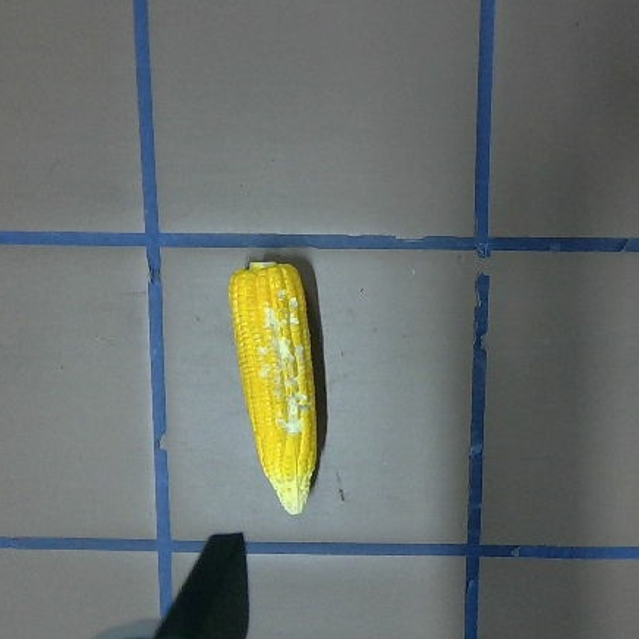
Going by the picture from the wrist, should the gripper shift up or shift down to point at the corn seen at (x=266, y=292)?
up
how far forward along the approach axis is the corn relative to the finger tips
310 mm
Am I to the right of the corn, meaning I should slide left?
yes
